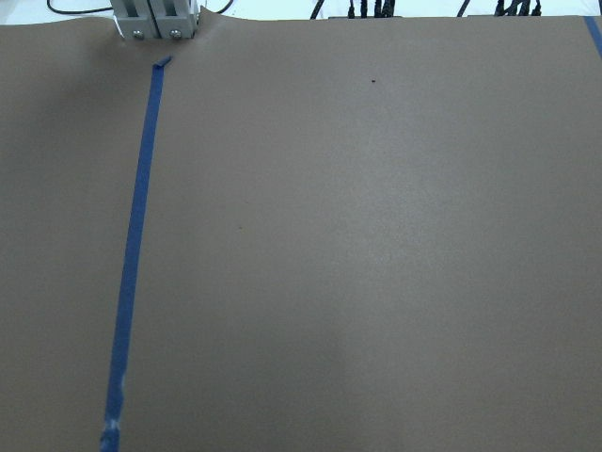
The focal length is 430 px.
- point x=161, y=378 z-depth: 0.267 m.
- measured depth of point x=465, y=427: 0.258 m.
- real distance point x=465, y=427 to point x=437, y=272: 0.098 m.
- depth of point x=342, y=104: 0.368 m.
- distance camera to point x=513, y=401: 0.265 m.
- front-most of point x=437, y=272, point x=203, y=46: Point x=437, y=272.
